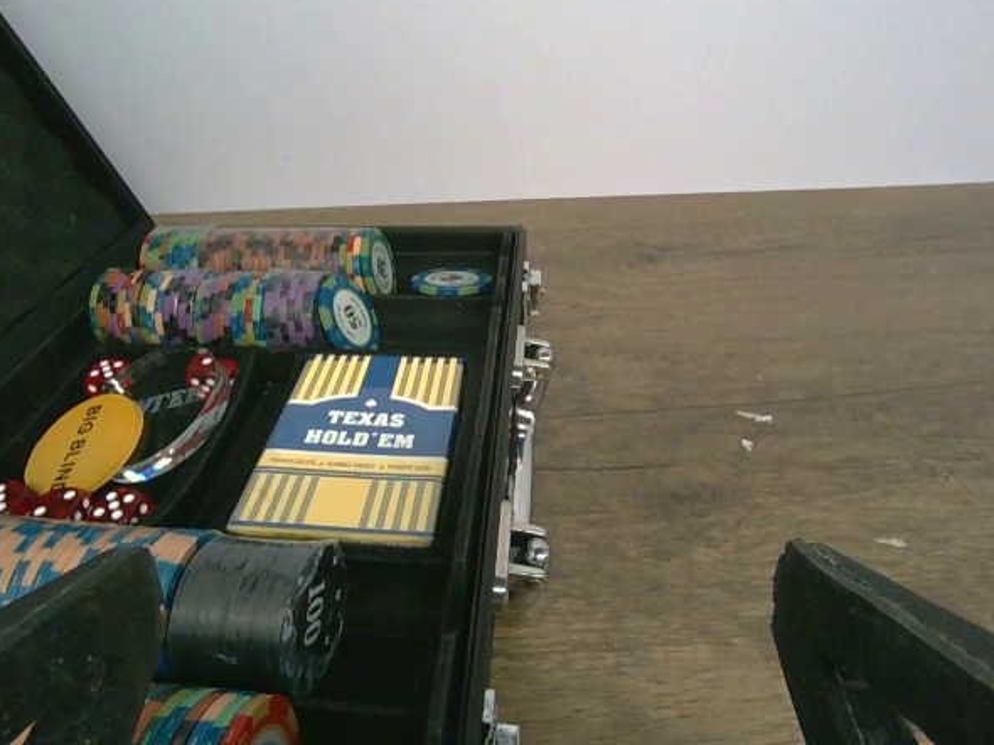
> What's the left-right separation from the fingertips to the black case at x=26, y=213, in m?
0.20 m to the left, approximately.
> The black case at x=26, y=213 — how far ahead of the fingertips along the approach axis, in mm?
Close to 232 mm.
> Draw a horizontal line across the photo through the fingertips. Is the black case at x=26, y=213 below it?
No.
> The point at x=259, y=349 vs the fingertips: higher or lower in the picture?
In the picture, the point at x=259, y=349 appears higher than the fingertips.
